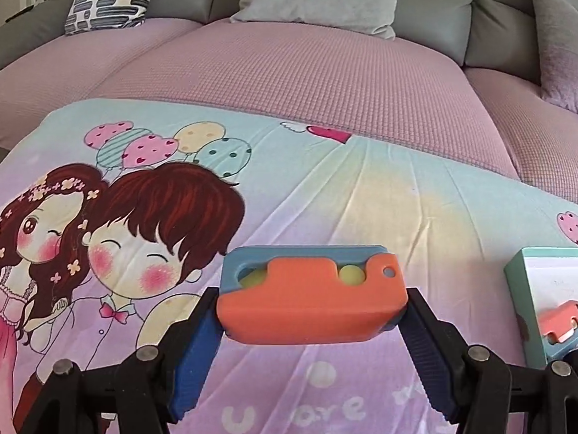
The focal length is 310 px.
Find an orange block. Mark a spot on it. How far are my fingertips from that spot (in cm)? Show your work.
Where the fingertips would meet: pixel (309, 294), depth ≈ 13.1 cm
Orange block: pixel (301, 304), depth ≈ 9.8 cm
Ahead = object depth - fingertip depth = 9.8 - 13.1 = -3.3 cm
Right of the fingertips ≈ -0.3 cm
Down from the fingertips ≈ -0.5 cm
Total distance = sqrt(ahead^2 + right^2 + down^2) = sqrt((-3.3)^2 + (-0.3)^2 + (-0.5)^2) = 3.4 cm
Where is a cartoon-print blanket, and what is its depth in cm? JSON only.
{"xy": [92, 241], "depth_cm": 21.5}
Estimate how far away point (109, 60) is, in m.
0.527
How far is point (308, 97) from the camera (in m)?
0.410
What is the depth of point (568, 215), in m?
0.295
